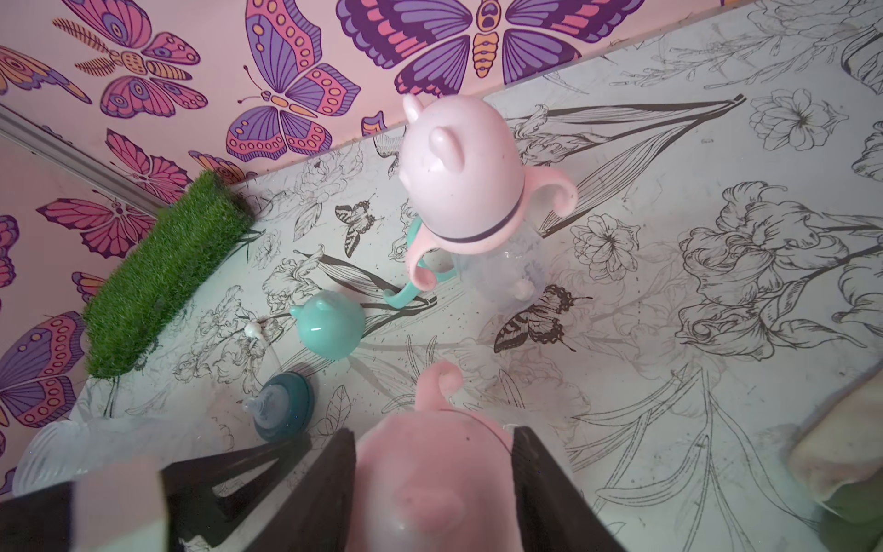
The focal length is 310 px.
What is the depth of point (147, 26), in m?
0.42
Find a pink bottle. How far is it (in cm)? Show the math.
Position in the image: (467, 181)
Endpoints: (425, 107), (500, 246)
Apparent span = √((500 - 425)² + (246 - 107)²) = 158 px
Physical span ≈ 8.3 cm
Distance from the camera = focal length × physical span / apparent span = 310 × 8.3 / 158 = 16.3 cm
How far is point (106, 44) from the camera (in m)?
0.44
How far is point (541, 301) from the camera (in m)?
0.28
